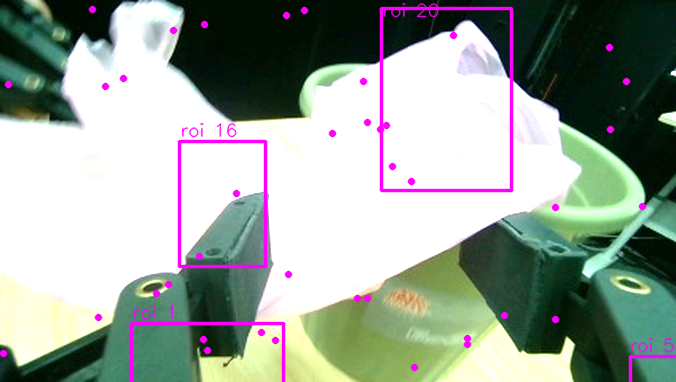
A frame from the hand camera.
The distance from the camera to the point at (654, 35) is 1.291 m.
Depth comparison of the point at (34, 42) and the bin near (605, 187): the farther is the bin near (605, 187).
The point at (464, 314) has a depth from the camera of 0.202 m.
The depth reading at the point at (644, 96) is 1.264 m.
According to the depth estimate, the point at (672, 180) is 1.441 m from the camera.
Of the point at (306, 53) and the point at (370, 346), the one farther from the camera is the point at (306, 53).
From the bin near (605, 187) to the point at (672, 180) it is 1.732 m.
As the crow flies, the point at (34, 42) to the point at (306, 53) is 1.368 m.
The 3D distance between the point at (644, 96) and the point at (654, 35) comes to 0.241 m.
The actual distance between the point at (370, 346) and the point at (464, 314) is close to 0.074 m.
